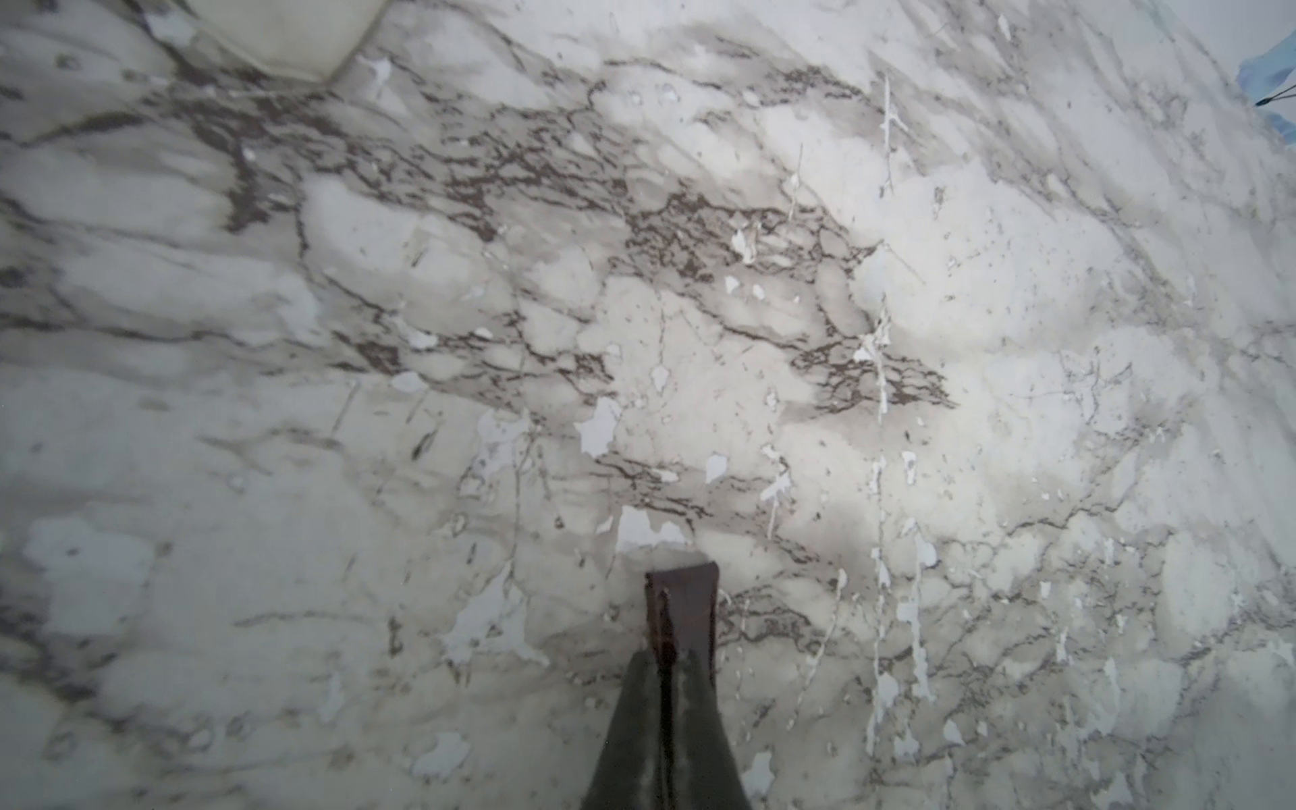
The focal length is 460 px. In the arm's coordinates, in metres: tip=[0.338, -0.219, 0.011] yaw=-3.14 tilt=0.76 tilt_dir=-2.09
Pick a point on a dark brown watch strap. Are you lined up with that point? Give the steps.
Dark brown watch strap: pixel (683, 602)
Spot straight below the gripper: (654, 670)
Offset right in the picture ≈ 0.006 m
Offset up in the picture ≈ 0.013 m
Picture right, in the arm's axes = (cos(yaw), sin(yaw)) = (cos(-3.14), sin(-3.14)) = (-1.000, -0.002)
Picture up, in the arm's axes = (-sin(yaw), cos(yaw)) = (0.002, -1.000)
Move = offset right × picture right + offset up × picture up = 0.006 × (-1.000, -0.002) + 0.013 × (0.002, -1.000) = (-0.006, -0.013) m
New position = tip + move = (0.338, -0.219) + (-0.006, -0.013) = (0.332, -0.232) m
Length of the move = √((-0.006)² + (-0.013)²) = 0.014 m
Lined up (within 0.02 m)? 0.014 < 0.02, so yes
